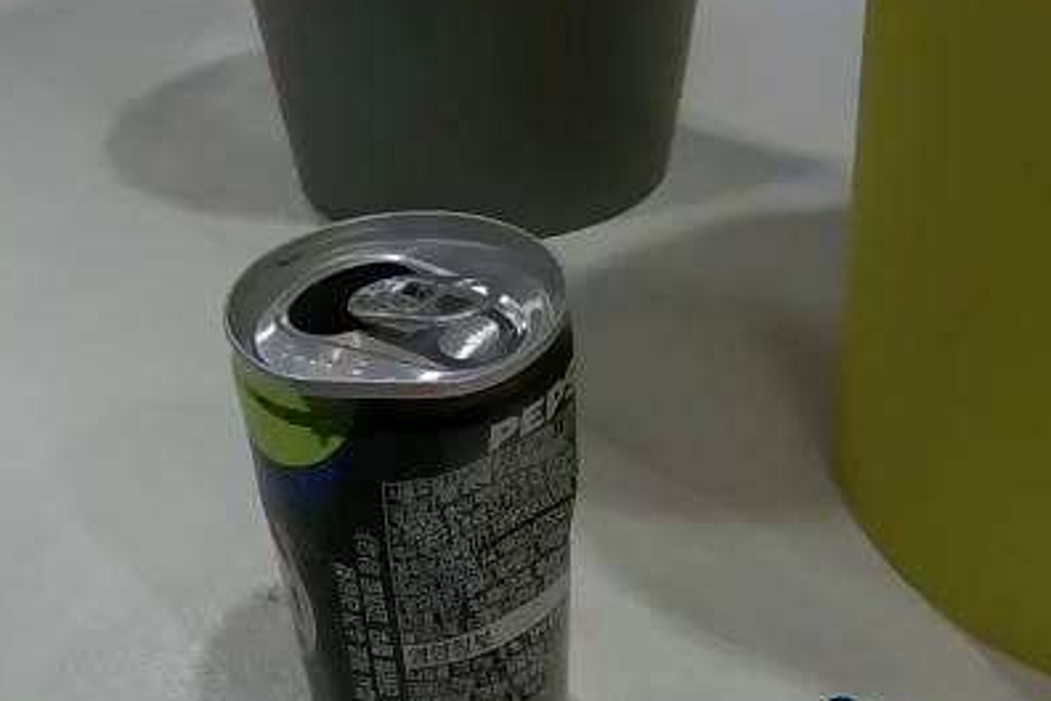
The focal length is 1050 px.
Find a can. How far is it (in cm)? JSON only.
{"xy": [412, 428], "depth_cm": 14.1}
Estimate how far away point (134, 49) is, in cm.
59.1
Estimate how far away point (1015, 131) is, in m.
0.170
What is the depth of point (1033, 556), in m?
0.206
